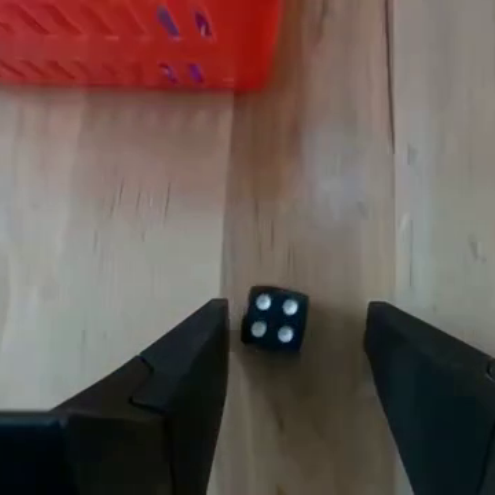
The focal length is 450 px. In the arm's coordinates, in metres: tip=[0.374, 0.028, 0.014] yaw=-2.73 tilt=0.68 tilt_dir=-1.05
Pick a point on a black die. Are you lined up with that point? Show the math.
Black die: at (274, 319)
Going straight down, the gripper lands at: (300, 329)
Gap right in the image ≈ -0.007 m
Gap up in the image ≈ 0.002 m
Image right, in the arm's axes = (cos(yaw), sin(yaw)) = (cos(-2.73), sin(-2.73)) = (-0.916, -0.400)
Image up, in the arm's axes = (-sin(yaw), cos(yaw)) = (0.400, -0.916)
Move = gap right · image right + gap up · image up = -0.007 · (-0.916, -0.400) + 0.002 · (0.400, -0.916) = (0.007, 0.001) m
Target = tip + move = (0.374, 0.028) + (0.007, 0.001) = (0.381, 0.029) m
Distance to move = √(0.007² + 0.001²) = 0.007 m
Lined up (within 0.02 m)? 0.007 < 0.02, so yes
